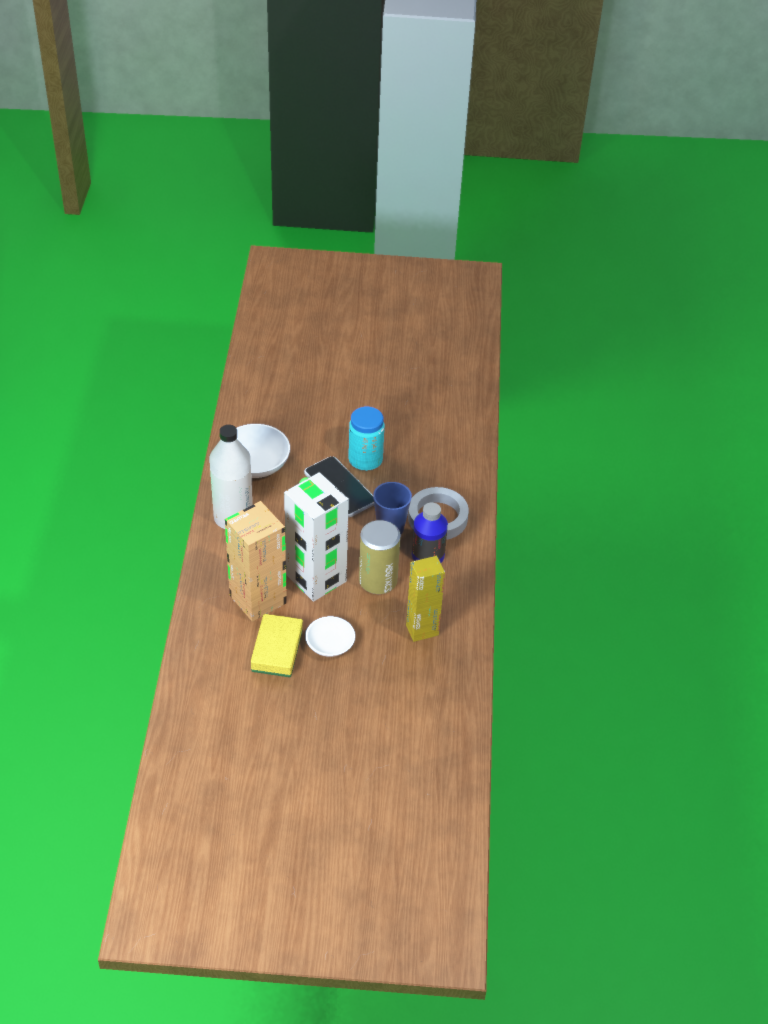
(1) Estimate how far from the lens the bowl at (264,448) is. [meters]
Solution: 2.71 meters.
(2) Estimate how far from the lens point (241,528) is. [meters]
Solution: 2.32 meters.
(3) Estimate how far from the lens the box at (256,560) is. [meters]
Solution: 2.34 meters.
